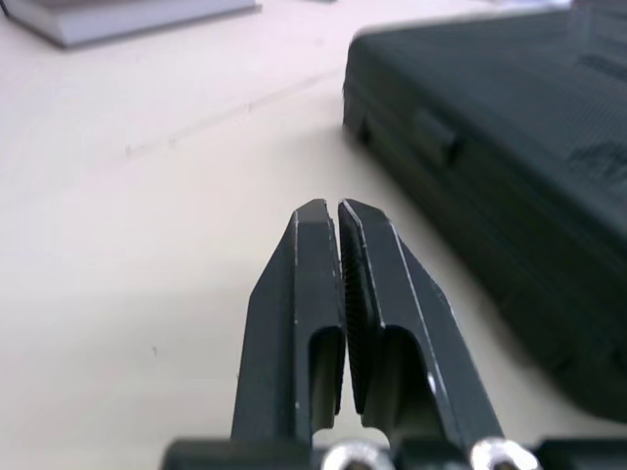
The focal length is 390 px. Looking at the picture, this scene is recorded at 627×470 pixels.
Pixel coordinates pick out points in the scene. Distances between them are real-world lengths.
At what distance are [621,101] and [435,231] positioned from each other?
3.63 inches

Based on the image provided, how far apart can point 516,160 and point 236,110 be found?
183 millimetres

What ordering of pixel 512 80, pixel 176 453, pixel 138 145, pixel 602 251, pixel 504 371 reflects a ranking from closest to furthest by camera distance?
pixel 176 453 → pixel 602 251 → pixel 504 371 → pixel 512 80 → pixel 138 145

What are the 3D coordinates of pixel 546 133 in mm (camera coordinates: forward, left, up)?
(138, -85, 36)

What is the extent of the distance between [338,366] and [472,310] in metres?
0.10

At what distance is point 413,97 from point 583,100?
6.9 centimetres

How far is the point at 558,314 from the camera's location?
121mm

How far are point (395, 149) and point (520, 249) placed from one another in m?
0.08

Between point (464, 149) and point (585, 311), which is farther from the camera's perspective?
point (464, 149)

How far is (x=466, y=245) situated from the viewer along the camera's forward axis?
0.513 feet

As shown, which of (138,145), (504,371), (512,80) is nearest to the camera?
(504,371)

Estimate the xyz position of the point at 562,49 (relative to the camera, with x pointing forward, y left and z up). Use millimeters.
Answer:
(199, -131, 96)

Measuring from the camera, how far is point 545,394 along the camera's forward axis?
0.13 meters

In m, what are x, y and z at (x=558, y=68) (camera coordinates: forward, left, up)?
(0.180, -0.117, 0.078)

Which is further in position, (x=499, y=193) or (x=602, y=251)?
(x=499, y=193)

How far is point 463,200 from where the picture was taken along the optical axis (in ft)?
0.50

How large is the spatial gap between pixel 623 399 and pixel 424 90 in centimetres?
13.1

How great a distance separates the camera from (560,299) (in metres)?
0.12

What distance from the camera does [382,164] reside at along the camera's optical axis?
21.3 cm

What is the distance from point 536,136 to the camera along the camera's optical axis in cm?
13.7

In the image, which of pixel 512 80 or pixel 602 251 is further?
pixel 512 80

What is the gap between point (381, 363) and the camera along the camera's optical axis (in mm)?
61

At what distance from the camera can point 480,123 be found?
144 mm
